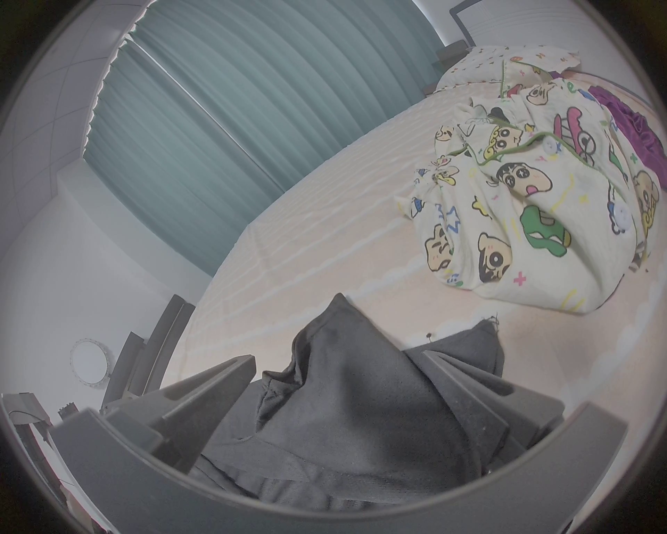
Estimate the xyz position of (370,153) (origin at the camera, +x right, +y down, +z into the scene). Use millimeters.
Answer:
(117, -351, 497)

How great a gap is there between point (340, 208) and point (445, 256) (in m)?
0.275

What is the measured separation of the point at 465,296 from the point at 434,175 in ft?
0.436

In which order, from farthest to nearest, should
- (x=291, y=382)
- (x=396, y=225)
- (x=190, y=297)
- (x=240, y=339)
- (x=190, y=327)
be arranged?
(x=190, y=297) > (x=190, y=327) > (x=240, y=339) > (x=396, y=225) > (x=291, y=382)

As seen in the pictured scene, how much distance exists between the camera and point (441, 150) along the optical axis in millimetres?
222

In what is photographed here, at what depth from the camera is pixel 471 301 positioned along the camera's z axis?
0.375 ft

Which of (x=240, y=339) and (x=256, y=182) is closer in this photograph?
(x=240, y=339)

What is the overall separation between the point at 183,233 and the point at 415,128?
239.7cm

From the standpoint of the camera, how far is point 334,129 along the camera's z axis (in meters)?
1.101

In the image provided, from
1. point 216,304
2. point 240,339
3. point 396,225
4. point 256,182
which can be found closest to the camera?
point 396,225

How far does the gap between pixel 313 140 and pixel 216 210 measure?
116.7 centimetres

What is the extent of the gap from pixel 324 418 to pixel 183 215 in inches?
90.14

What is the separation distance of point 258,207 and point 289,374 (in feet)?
5.453

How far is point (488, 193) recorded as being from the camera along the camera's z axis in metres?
0.116

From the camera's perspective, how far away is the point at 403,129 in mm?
481

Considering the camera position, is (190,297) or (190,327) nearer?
(190,327)

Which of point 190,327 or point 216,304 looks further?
point 190,327

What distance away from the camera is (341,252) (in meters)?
0.259

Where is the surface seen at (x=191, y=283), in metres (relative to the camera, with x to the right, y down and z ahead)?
(-1.841, 0.208, 1.956)

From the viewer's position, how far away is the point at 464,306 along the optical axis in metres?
0.116

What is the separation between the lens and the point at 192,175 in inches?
50.91

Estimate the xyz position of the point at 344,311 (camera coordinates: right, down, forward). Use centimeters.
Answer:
(1.1, 4.4, 17.5)

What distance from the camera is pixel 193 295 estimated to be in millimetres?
1927
